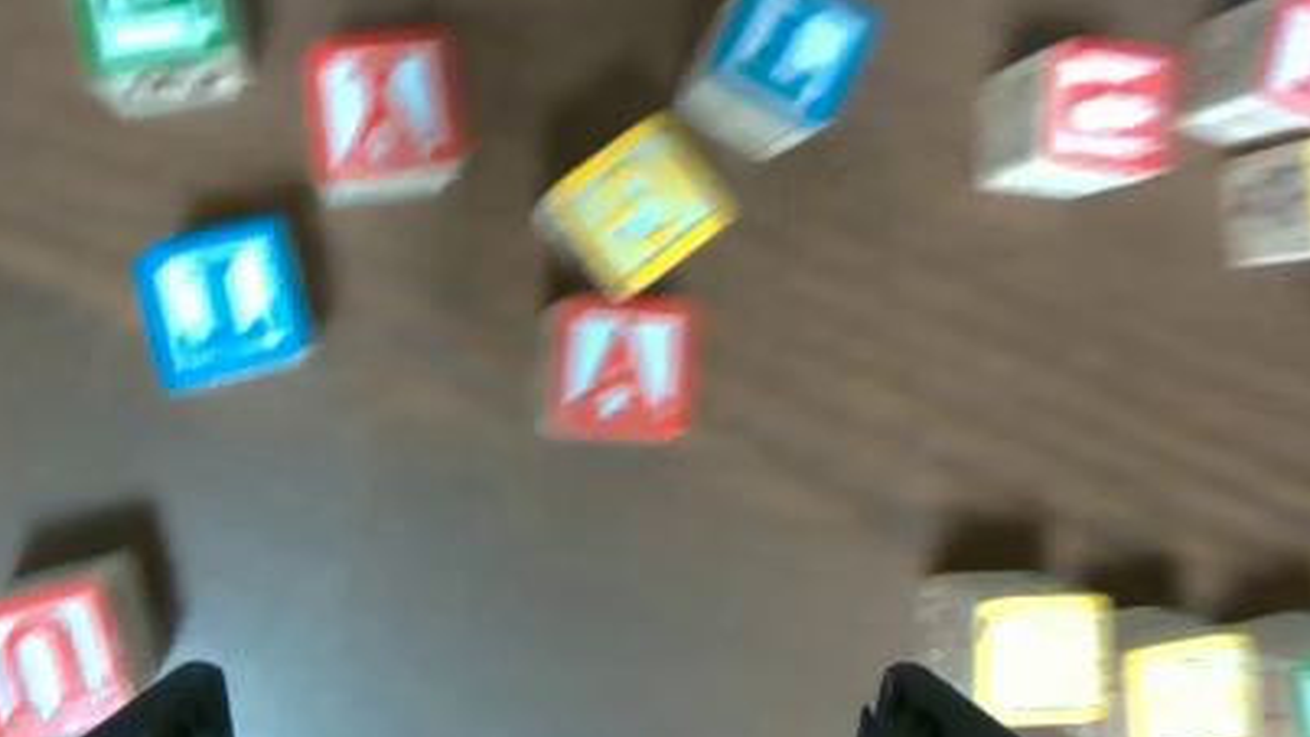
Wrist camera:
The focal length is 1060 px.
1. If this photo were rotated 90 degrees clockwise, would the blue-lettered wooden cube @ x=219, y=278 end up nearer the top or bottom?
Top.
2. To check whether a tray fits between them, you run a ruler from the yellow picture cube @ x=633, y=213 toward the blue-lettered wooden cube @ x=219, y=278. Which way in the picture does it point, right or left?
Left.
